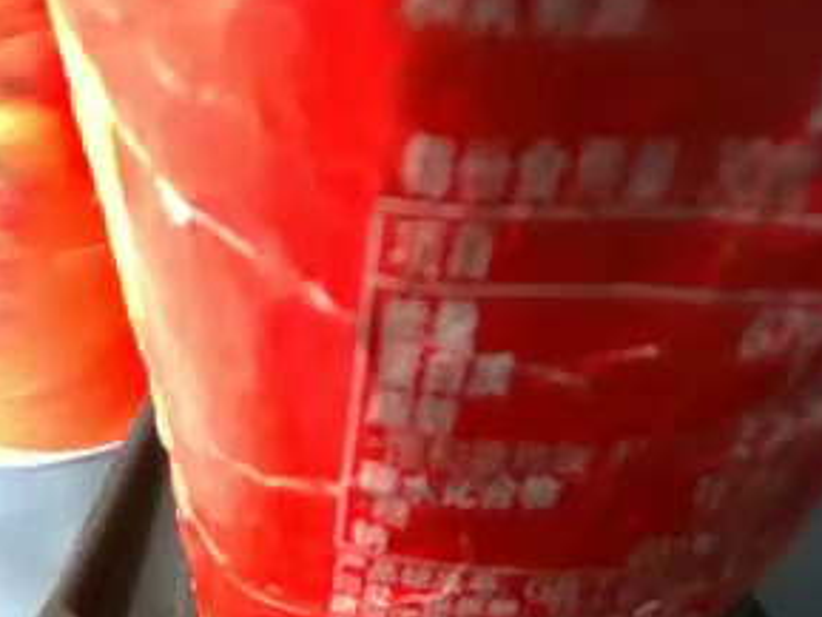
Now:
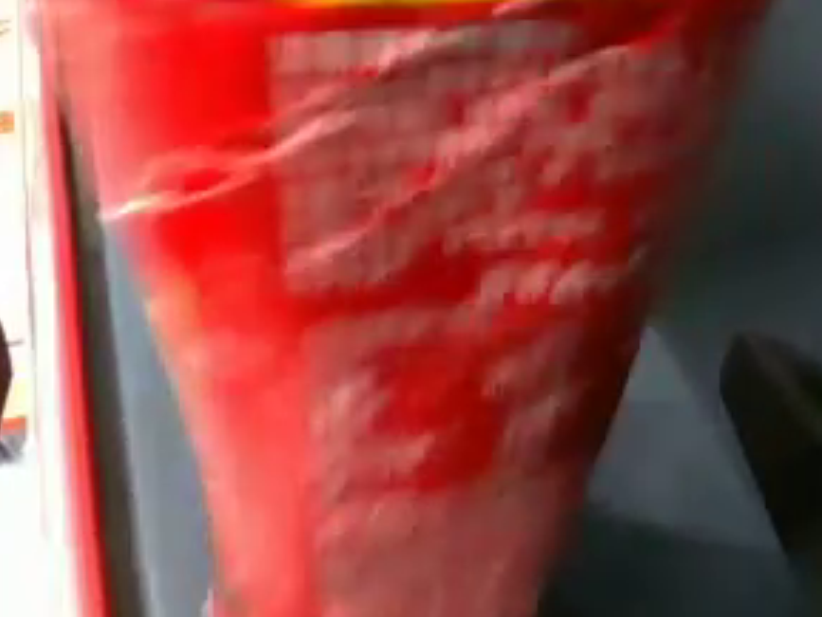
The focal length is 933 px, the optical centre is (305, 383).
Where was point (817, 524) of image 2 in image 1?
on the gripper
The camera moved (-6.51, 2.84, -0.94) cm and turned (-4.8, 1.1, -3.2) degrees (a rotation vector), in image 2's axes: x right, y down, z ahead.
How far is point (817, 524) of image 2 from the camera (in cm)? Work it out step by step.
Match in image 1: it moves with the camera, so can't triangulate
Estimated depth ≈ 10.1 cm
